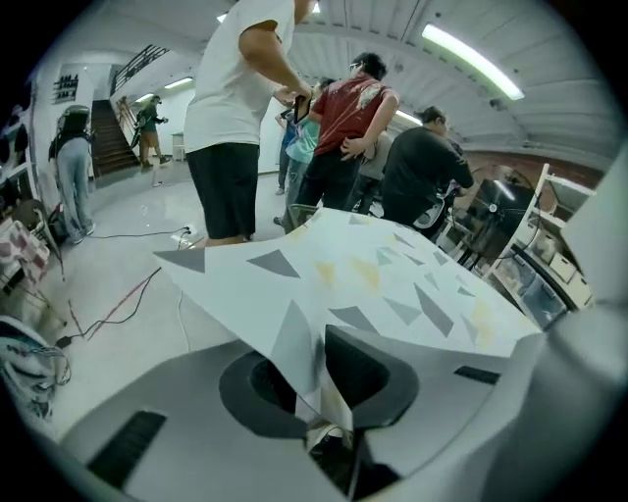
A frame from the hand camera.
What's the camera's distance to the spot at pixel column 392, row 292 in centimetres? 21.1
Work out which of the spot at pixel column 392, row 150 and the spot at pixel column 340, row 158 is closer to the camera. spot at pixel column 340, row 158
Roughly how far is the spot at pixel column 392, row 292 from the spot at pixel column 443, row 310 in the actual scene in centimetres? 11.2
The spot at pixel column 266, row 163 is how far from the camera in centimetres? 378.1
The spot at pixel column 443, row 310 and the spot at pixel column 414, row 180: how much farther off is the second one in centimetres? 67.4
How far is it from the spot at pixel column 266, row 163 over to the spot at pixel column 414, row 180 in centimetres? 416.0
